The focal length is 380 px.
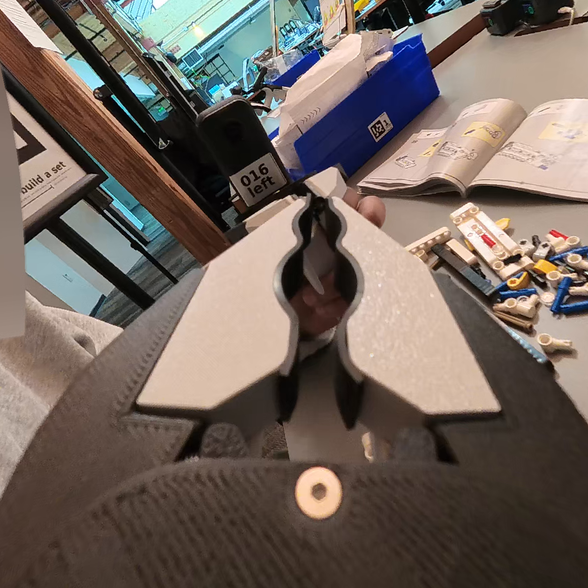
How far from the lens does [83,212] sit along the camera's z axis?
171.43 inches

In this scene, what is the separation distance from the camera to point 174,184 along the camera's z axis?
1.89 m

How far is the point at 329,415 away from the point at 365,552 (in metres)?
0.25

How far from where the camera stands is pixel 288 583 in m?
0.05

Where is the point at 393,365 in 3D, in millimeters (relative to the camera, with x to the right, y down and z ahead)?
(19, 13, 73)

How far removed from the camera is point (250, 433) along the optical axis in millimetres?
77

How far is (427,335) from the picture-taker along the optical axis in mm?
78

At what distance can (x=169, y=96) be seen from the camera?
1467 mm

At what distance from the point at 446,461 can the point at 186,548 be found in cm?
3.8

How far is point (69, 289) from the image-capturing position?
4.05m

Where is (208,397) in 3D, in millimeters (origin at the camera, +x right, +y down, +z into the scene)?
(-14, 17, 71)

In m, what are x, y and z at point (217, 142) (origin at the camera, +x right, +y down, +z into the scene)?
(-0.057, -0.117, 0.275)

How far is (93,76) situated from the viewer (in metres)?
4.71

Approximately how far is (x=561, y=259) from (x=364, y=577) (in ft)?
0.86

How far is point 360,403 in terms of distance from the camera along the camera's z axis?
3.01 inches

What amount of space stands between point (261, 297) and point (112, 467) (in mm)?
40

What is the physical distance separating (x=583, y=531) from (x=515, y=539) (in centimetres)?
1.2
